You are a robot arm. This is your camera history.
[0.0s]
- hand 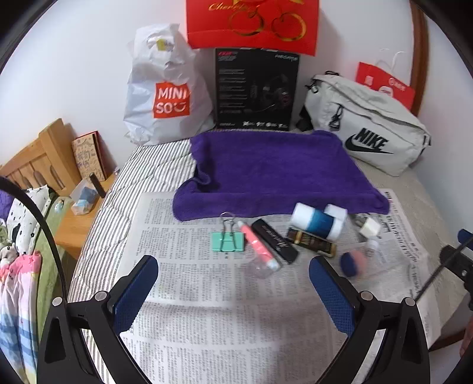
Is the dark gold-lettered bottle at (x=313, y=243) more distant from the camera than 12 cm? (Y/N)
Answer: Y
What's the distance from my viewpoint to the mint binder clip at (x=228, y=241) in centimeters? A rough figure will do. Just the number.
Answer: 24
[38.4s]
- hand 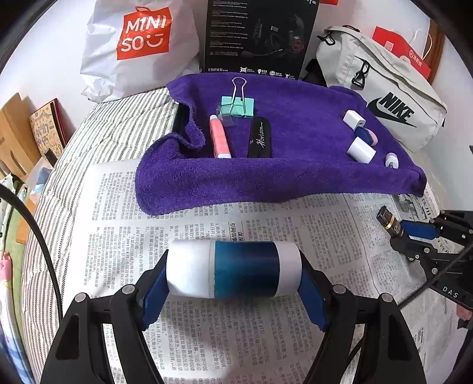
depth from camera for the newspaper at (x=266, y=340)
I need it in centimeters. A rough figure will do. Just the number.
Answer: 9
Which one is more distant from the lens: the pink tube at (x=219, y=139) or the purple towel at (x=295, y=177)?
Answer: pink tube
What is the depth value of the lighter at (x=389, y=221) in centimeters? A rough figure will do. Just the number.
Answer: 14
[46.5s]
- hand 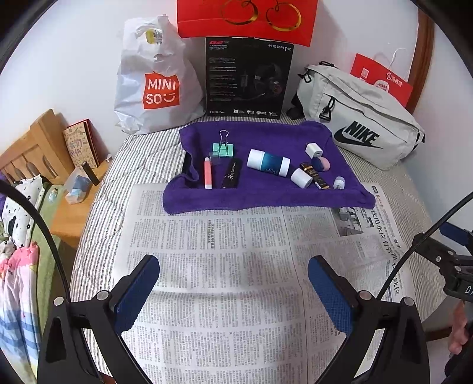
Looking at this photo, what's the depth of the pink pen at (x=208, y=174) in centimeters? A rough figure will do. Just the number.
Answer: 31
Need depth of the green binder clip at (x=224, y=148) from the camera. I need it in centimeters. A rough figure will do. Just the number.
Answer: 36
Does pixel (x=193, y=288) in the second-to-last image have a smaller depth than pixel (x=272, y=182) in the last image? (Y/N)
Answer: Y
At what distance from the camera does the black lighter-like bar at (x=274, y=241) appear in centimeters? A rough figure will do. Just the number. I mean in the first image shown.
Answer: 24
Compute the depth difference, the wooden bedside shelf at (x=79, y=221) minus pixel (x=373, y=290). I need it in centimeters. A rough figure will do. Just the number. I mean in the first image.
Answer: 29
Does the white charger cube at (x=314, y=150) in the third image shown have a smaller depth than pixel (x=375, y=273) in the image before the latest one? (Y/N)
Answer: N
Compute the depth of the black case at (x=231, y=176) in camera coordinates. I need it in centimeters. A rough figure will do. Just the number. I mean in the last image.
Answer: 32
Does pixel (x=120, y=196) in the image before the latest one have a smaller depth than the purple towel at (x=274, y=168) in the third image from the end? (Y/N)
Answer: Y
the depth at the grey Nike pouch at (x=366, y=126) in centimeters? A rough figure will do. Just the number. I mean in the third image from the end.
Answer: 33
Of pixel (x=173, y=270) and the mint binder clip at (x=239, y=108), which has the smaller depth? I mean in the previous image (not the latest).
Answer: pixel (x=173, y=270)
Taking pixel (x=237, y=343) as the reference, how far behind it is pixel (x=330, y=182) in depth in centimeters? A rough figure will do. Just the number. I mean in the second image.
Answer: 5
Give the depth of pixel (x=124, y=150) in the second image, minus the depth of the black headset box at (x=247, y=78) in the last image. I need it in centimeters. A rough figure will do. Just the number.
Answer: -20
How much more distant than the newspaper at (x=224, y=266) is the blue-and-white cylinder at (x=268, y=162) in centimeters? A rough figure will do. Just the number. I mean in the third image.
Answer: 8
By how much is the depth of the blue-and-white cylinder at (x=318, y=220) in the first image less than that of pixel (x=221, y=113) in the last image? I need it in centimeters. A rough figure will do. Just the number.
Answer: 23
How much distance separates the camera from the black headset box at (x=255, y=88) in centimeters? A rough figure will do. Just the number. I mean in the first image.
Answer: 39
